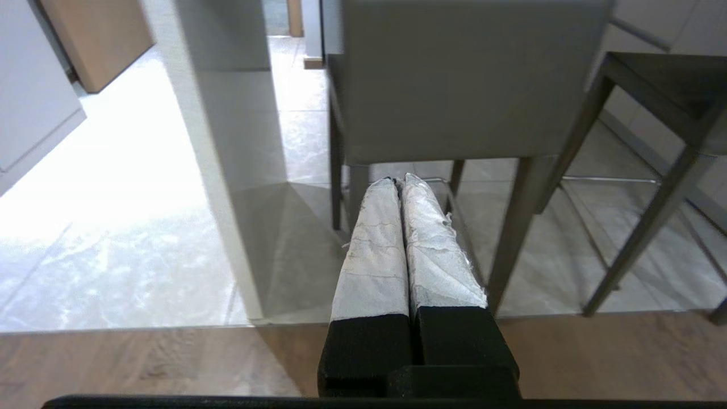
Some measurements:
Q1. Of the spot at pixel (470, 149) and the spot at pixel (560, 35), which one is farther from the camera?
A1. The spot at pixel (470, 149)

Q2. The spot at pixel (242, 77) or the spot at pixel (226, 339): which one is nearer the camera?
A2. The spot at pixel (242, 77)

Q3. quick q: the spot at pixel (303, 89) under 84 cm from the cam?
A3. Nope

